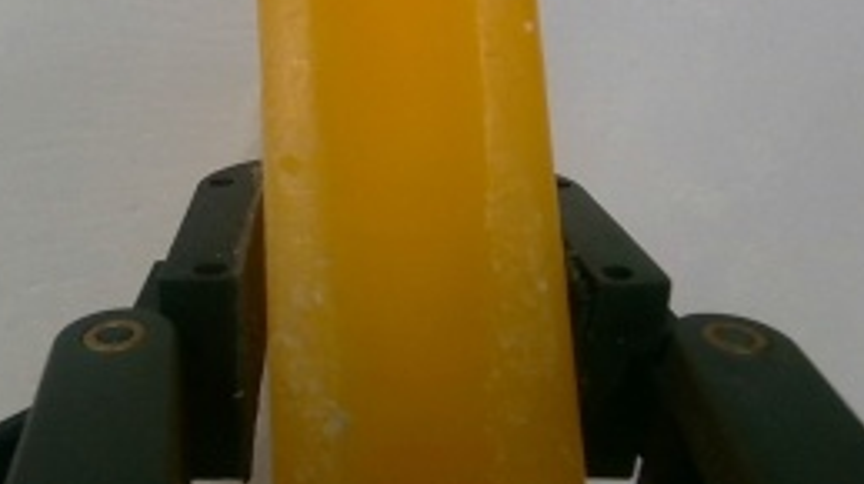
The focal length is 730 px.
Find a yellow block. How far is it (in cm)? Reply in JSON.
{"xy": [428, 442], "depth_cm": 7.5}
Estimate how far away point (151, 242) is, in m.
0.136
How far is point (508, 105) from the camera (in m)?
0.084
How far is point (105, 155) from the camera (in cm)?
13.9
